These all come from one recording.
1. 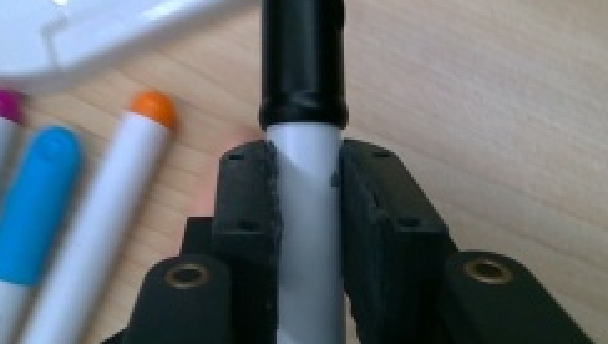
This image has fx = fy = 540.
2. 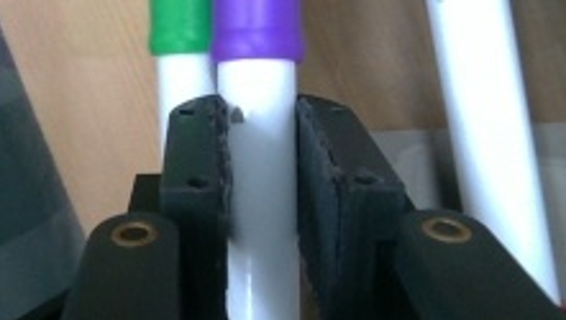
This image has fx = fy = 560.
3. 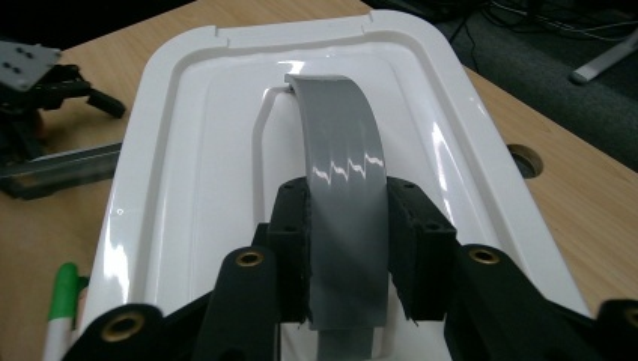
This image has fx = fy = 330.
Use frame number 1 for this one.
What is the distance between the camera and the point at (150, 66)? 17.7cm.
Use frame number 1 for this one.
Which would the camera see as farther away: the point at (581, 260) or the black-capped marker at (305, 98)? The point at (581, 260).
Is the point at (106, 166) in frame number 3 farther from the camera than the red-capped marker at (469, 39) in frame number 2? Yes.
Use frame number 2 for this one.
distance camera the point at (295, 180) 9.3cm.
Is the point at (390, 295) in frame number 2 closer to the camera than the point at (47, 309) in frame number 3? Yes.
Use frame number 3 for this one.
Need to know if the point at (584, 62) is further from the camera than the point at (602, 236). Yes.
